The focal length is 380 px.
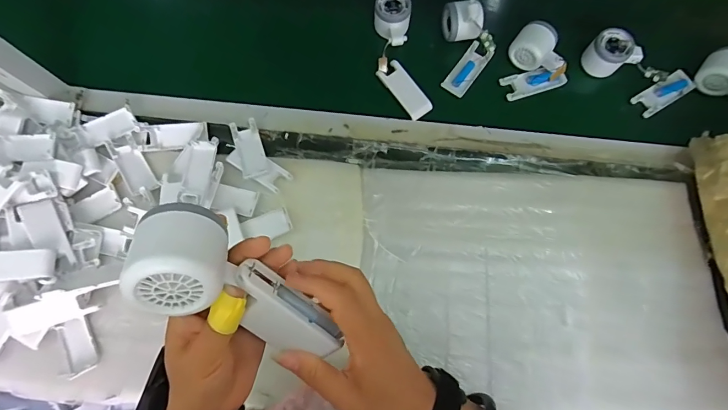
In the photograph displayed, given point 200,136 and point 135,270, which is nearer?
point 135,270

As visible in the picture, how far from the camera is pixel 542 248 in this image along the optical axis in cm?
55.7

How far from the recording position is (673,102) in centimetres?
61.7

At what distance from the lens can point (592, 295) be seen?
1.751ft

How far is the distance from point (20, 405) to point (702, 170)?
1144mm

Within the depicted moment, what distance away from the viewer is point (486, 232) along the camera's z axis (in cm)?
56.6

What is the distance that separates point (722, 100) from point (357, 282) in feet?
2.329

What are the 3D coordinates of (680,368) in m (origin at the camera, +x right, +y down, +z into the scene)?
(0.427, 0.221, 0.514)

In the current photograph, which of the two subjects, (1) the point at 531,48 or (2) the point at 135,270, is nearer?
(2) the point at 135,270

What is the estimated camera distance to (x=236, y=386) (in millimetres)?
291

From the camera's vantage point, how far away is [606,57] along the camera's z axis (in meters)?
0.594

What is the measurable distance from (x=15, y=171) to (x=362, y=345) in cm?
56.4

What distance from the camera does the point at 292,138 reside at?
1.990 ft

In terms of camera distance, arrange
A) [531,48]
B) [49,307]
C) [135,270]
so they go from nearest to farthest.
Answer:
[135,270], [49,307], [531,48]

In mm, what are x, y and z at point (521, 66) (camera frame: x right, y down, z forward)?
(260, -228, 629)

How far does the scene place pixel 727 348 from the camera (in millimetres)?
509

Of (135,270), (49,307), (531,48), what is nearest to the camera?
(135,270)

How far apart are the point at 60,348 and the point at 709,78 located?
1.030 meters

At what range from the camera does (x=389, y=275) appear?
55.4cm

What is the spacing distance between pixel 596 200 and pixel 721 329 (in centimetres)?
23.4

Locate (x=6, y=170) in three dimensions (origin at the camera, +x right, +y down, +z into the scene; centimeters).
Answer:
(-47.7, -4.6, 51.0)

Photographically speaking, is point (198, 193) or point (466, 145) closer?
point (198, 193)

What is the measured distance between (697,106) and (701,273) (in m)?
0.275
